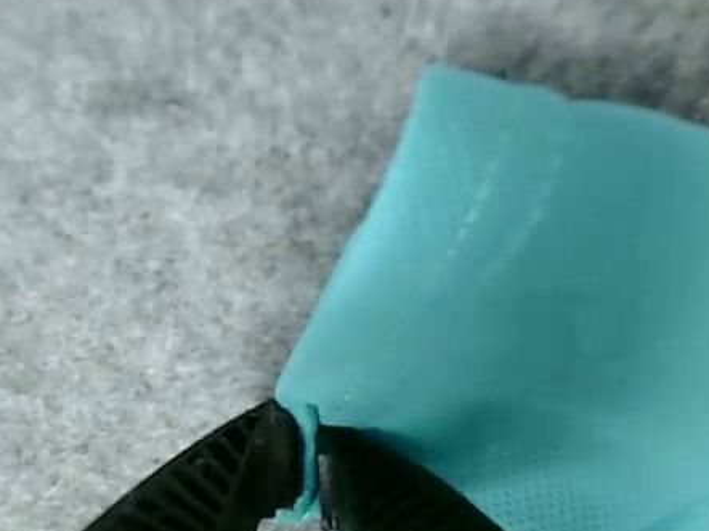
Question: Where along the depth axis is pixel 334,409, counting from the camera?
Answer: 12.4 centimetres

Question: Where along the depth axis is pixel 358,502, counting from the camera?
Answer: 10.3 centimetres

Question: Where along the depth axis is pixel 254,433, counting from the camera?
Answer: 11.8 centimetres

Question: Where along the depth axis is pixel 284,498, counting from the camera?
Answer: 12.1 centimetres

